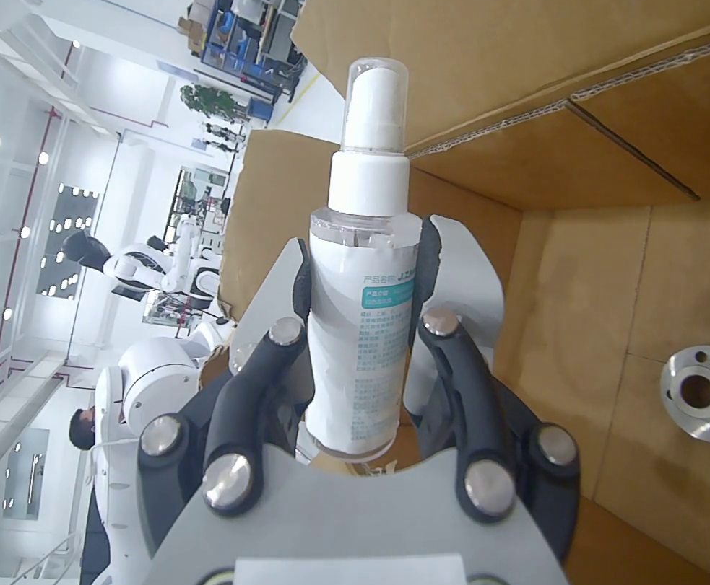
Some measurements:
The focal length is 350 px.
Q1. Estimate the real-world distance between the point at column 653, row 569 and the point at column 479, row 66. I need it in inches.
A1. 11.6

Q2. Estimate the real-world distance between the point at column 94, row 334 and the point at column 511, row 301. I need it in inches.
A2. 336.3

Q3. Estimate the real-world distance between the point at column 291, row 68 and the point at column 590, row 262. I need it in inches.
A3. 221.7

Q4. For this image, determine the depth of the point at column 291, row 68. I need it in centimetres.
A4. 472.5

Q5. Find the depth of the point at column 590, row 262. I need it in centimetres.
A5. 27.0

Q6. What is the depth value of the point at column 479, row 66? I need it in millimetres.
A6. 157

